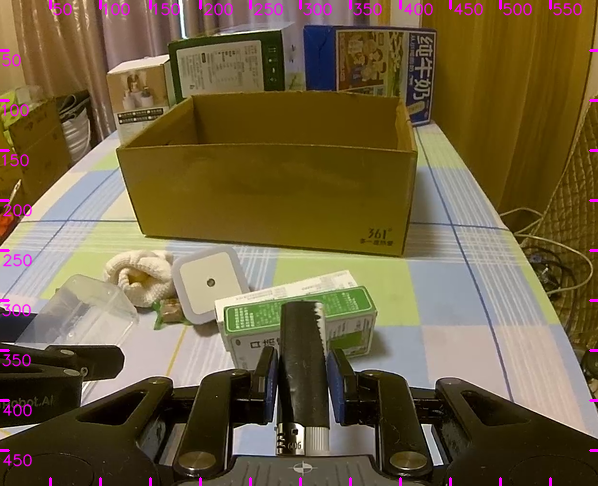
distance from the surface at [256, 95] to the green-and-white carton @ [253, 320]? roughly 38.2 centimetres
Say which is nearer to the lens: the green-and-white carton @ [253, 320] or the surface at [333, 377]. the surface at [333, 377]
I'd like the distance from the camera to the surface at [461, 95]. roughly 75.5 centimetres
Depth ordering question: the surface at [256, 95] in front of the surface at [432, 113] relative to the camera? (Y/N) Y
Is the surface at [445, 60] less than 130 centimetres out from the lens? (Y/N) Y
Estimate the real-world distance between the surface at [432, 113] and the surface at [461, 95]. roughly 8.7 centimetres
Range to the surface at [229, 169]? roughly 36.5 centimetres
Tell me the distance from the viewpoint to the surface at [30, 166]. roughly 102.9 centimetres
